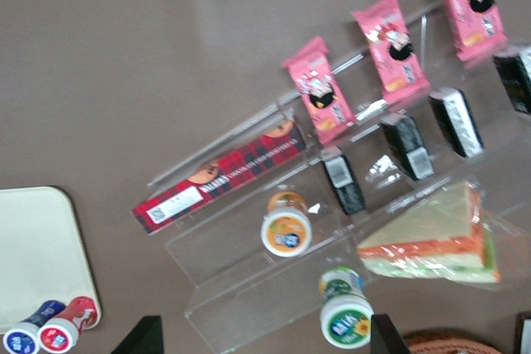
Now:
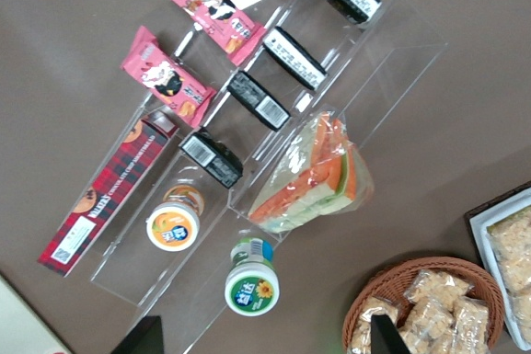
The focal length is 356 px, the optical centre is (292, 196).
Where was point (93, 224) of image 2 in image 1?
[200, 198]
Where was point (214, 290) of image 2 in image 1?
[288, 303]
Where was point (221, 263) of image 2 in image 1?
[306, 280]
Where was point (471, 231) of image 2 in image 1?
[521, 332]
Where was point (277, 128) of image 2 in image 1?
[418, 179]
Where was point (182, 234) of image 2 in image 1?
[293, 242]
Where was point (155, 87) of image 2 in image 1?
[309, 96]
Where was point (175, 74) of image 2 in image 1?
[332, 90]
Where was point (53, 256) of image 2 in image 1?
[149, 212]
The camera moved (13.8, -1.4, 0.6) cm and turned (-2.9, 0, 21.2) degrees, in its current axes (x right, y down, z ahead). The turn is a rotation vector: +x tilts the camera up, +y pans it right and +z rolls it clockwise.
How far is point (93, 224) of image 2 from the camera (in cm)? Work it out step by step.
Match in image 1: (200, 198)
Lens distortion: small
Without the rotation = (200, 198) rotated by (2.9, 0, -21.2) degrees = (204, 213)
Parallax in x = 204 − 93 = 111 px
Pixels from centre = 204 − 292 = -88 px
Depth = (focal length × move right − pixels from centre × move ahead) ÷ parallax = (356 × 13.8 − (-88) × 0.6) ÷ 111 = (4912.8 − (-52.8)) ÷ 111 = 4965.6 ÷ 111 = 44.7 cm
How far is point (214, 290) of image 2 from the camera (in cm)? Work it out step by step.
Match in image 1: (288, 303)
Lens distortion: small
Without the rotation = (288, 303) rotated by (2.9, 0, -21.2) degrees = (323, 278)
Parallax in x = 323 − 214 = 109 px
Pixels from centre = 323 − 292 = 31 px
Depth = (focal length × move right − pixels from centre × move ahead) ÷ parallax = (356 × 13.8 − 31 × 0.6) ÷ 109 = (4912.8 − 18.6) ÷ 109 = 4894.2 ÷ 109 = 44.9 cm
